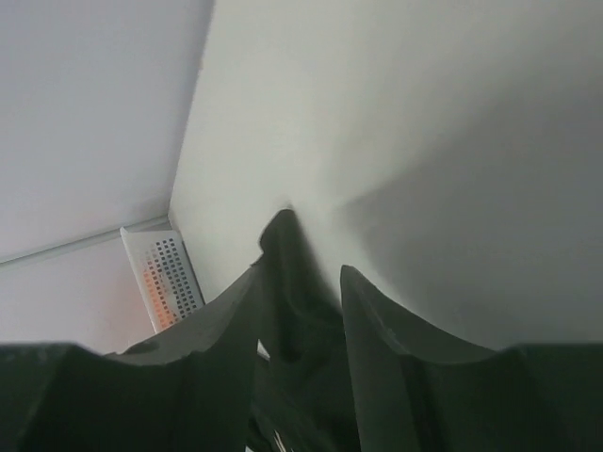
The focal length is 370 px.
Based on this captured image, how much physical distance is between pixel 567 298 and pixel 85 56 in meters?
0.29

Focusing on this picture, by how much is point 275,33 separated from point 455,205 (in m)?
0.12

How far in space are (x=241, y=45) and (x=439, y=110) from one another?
150mm

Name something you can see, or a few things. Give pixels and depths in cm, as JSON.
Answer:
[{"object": "white basket", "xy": [168, 273], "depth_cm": 74.1}]

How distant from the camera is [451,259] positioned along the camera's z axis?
0.390 ft

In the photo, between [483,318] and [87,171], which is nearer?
[483,318]

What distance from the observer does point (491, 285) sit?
0.11 meters

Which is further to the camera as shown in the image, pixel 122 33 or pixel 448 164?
pixel 122 33

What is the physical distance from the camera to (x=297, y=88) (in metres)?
0.17

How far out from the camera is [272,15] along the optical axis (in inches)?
6.66

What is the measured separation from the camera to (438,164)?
0.362 ft

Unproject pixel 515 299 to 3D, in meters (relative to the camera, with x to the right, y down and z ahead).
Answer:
(0.060, 0.019, 0.102)

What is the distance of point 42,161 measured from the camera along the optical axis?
381mm

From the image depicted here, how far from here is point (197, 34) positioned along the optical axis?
0.26 meters

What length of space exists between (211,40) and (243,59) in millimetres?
57

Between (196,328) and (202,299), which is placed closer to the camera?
(196,328)

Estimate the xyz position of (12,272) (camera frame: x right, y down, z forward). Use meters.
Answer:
(-0.656, 0.094, 0.822)

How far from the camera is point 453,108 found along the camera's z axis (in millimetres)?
99
